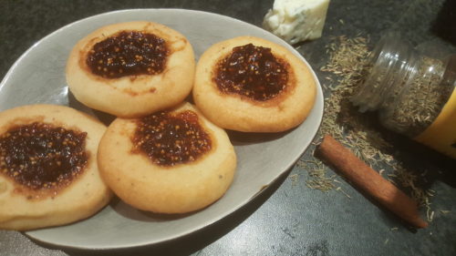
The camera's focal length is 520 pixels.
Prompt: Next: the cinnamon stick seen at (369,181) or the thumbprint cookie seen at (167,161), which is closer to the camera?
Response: The thumbprint cookie.

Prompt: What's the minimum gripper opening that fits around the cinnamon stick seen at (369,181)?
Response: About 1.3 centimetres.

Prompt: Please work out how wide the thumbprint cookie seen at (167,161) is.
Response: About 6.3 centimetres.

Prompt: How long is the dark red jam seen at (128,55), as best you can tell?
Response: About 4.1 centimetres.

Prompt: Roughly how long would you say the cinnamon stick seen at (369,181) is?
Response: About 7.5 centimetres.

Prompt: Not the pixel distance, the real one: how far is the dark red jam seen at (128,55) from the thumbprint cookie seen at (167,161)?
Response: About 5.9 centimetres.

